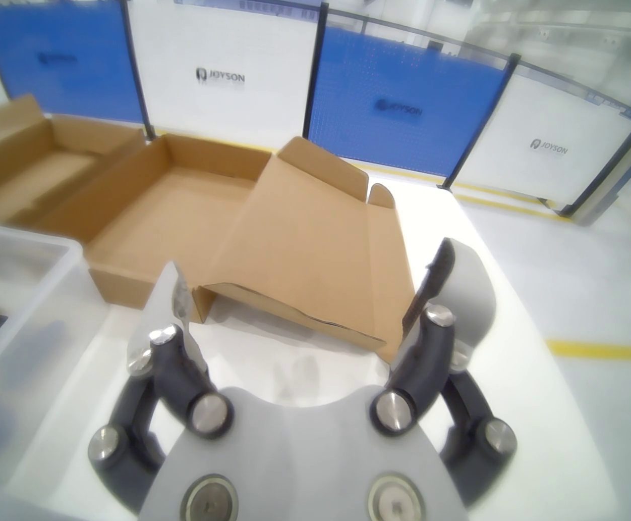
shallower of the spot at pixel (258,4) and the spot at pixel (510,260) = The spot at pixel (258,4).
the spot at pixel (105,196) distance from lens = 0.33 metres.
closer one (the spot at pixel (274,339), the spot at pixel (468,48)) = The spot at pixel (274,339).
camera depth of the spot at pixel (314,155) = 0.45 metres.
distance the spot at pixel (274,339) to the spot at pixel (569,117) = 3.29 metres.
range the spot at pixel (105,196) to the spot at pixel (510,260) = 2.50 metres.
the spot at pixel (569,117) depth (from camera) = 2.03 metres.
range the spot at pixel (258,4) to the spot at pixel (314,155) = 2.05 metres.
